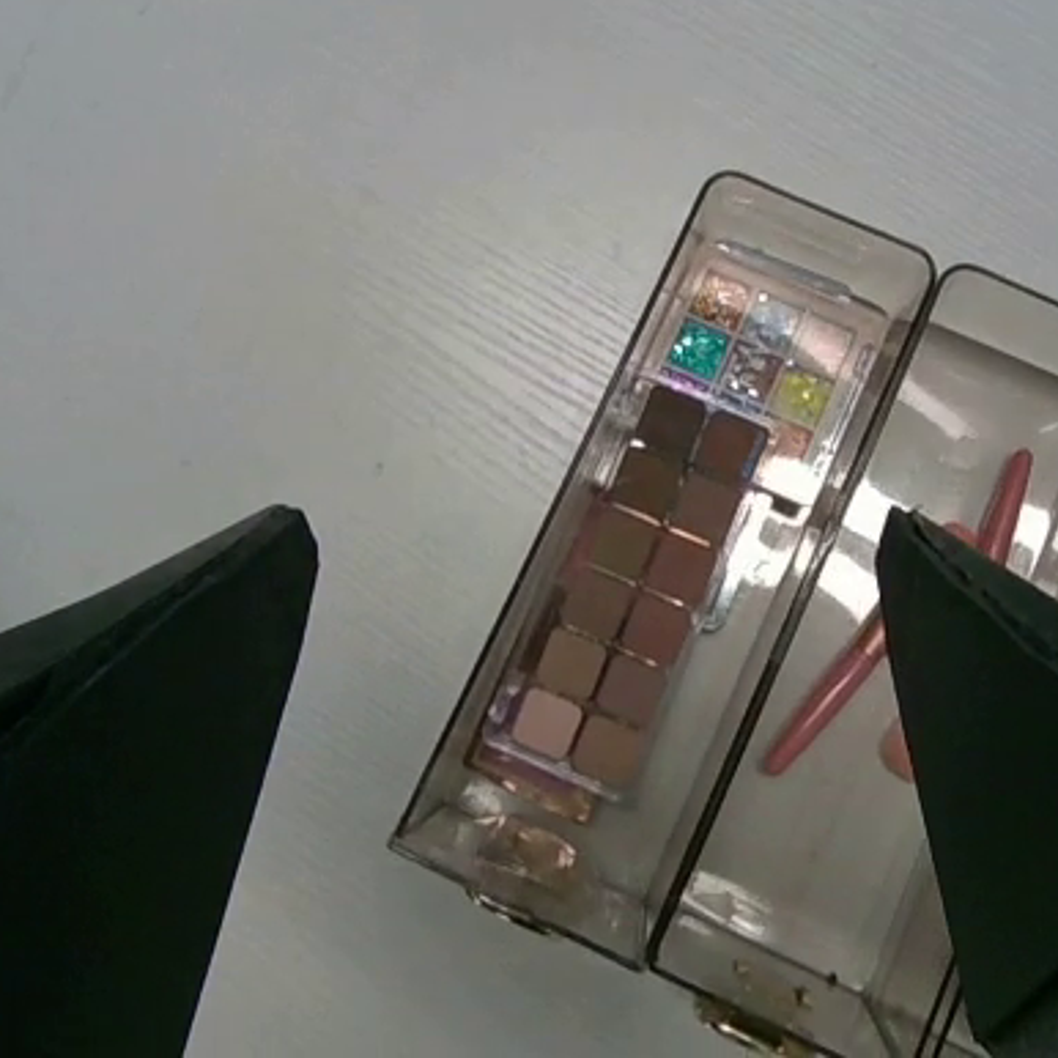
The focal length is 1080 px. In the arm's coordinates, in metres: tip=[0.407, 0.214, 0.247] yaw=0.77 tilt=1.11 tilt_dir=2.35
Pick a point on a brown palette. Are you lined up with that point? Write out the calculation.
Brown palette: pixel (648, 552)
Going straight down, the gripper lands at: (632, 604)
Error right in the picture ~ 0.005 m
Error up in the picture ~ 0.016 m
Picture right, in the arm's axes = (cos(yaw), sin(yaw)) = (cos(0.77), sin(0.77)) = (0.718, 0.696)
Picture up, in the arm's axes = (-sin(yaw), cos(yaw)) = (-0.696, 0.718)
Move = error right * picture right + error up * picture up = 0.005 * (0.718, 0.696) + 0.016 * (-0.696, 0.718) = (-0.008, 0.015) m
New position = tip + move = (0.407, 0.214) + (-0.008, 0.015) = (0.399, 0.229) m
Distance to move = sqrt((-0.008)**2 + 0.015**2) = 0.017 m
Lined up (within 0.02 m)? 0.017 < 0.02, so yes
